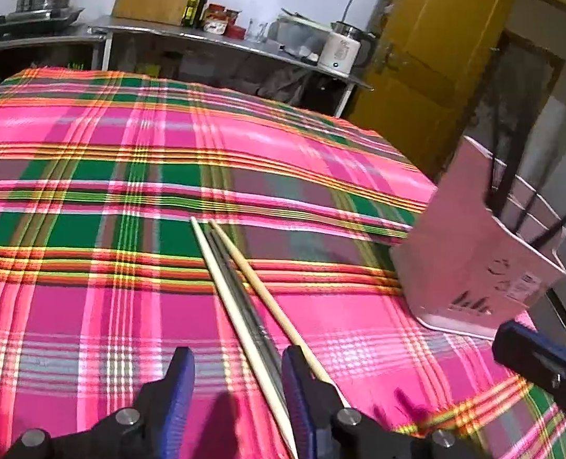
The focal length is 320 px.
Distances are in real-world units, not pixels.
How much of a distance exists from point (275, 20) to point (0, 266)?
1.66 m

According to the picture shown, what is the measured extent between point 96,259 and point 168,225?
0.199 feet

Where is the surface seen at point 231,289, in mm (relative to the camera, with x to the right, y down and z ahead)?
(-32, 37, 195)

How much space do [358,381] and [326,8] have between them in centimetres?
180.5

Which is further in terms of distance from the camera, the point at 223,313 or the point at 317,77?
the point at 317,77

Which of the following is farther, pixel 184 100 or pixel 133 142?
pixel 184 100

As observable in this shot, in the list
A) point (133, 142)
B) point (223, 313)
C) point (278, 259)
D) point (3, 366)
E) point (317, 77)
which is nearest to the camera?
point (3, 366)

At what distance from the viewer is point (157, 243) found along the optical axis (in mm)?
203

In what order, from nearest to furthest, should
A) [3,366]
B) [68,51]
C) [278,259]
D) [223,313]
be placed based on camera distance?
[3,366]
[223,313]
[278,259]
[68,51]

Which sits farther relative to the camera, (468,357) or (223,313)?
(468,357)

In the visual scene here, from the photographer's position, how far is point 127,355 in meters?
0.14

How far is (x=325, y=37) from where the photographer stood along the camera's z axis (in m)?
1.28

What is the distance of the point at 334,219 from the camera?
0.31 m

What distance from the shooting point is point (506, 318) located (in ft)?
0.86

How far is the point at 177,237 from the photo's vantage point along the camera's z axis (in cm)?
21.5

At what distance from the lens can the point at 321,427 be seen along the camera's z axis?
7.1 centimetres

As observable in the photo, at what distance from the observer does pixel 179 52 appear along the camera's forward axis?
4.121 feet

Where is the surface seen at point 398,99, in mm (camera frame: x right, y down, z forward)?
(625, -700, 1542)

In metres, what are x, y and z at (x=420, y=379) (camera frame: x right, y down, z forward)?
(0.102, 0.102, 0.197)

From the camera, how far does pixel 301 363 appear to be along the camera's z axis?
10.3 centimetres

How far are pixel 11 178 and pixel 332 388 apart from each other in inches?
10.82

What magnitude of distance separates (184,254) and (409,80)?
168.9 cm

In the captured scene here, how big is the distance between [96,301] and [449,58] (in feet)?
6.41
